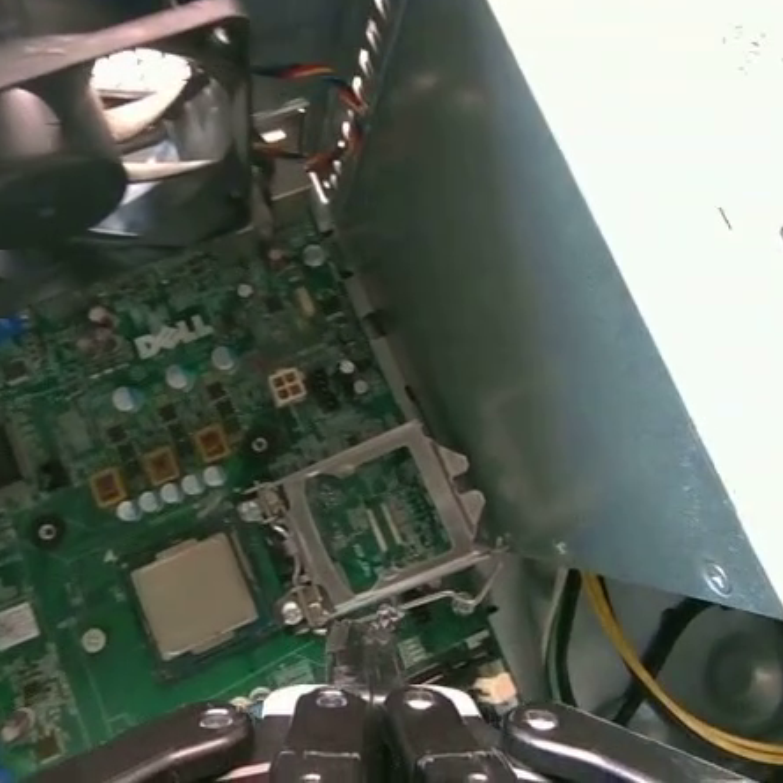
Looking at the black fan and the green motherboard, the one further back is the green motherboard.
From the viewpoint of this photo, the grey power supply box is 0.113 meters away.
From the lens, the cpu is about 0.223 meters away.
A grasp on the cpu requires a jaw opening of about 0.035 meters.
